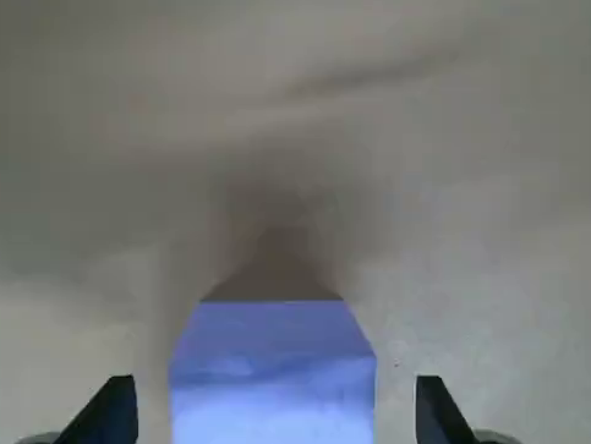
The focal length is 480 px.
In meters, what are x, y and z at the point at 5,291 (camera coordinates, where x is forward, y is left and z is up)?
(0.185, 0.112, -0.027)

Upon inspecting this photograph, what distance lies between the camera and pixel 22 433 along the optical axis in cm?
19.2

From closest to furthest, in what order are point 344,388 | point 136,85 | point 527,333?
point 344,388
point 136,85
point 527,333

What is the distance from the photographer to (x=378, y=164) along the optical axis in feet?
0.616

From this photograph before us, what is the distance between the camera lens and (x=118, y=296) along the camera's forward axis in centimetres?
18.8

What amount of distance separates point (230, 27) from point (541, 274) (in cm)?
16.1

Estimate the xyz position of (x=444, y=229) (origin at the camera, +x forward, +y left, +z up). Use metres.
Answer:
(0.192, -0.061, -0.003)

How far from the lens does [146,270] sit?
18.7 cm

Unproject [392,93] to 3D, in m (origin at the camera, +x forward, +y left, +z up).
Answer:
(0.185, -0.038, 0.051)

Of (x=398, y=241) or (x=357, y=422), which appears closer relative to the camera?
(x=357, y=422)

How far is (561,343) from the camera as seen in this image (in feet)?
0.659

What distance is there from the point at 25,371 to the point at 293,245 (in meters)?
0.117

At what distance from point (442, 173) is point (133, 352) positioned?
0.143 m

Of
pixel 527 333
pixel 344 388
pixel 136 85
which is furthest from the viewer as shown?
pixel 527 333

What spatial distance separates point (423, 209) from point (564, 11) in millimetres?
98

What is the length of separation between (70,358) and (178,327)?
0.145 feet

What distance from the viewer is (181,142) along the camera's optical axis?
18.2cm

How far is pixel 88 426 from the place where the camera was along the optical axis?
0.371 ft

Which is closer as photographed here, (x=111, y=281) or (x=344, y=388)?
(x=344, y=388)

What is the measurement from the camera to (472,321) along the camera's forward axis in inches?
7.77

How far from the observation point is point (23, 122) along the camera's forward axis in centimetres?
17.8

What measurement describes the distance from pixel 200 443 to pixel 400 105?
0.452 ft
